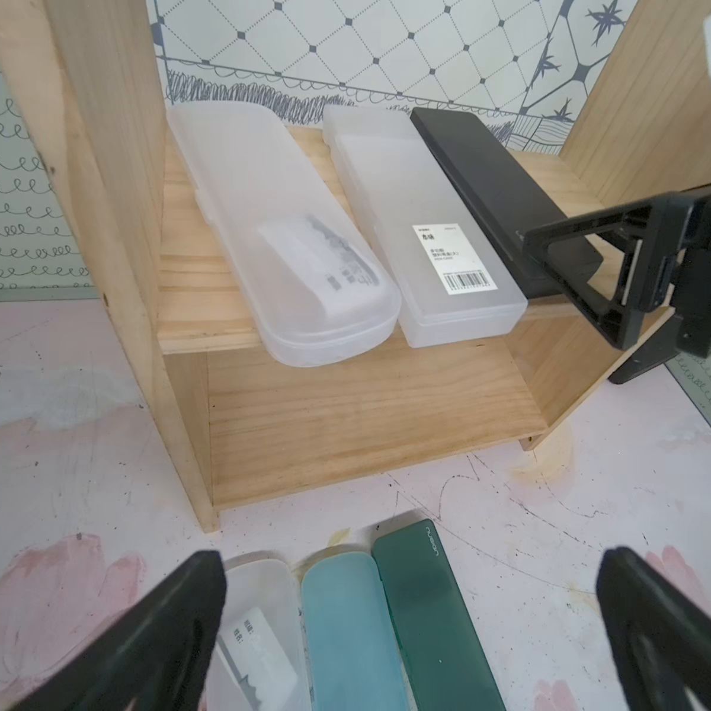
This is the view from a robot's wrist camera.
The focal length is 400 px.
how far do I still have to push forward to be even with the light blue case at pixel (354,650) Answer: Roughly 0.138m
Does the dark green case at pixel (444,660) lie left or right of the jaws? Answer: Right
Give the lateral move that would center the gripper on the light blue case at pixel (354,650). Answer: Left 0.050m
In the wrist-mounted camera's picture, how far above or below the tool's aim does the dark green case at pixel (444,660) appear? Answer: Down 0.308m
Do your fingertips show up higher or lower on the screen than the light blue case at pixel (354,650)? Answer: Higher
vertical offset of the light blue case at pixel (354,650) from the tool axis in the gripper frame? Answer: Down 0.296m
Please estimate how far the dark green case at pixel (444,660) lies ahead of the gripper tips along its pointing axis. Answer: Roughly 0.137m
